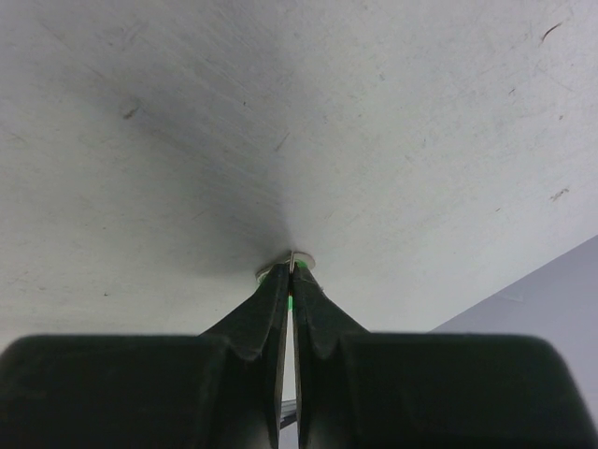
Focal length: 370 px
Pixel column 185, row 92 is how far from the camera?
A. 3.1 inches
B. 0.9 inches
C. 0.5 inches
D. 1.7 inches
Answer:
A
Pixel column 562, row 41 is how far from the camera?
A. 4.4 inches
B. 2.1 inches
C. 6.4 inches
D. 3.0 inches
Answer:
A
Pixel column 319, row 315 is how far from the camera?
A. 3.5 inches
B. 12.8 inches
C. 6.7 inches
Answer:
A
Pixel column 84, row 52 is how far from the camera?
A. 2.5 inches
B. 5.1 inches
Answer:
A
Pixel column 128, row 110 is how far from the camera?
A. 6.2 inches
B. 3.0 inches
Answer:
B
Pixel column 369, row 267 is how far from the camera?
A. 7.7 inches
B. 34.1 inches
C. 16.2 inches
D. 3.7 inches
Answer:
A
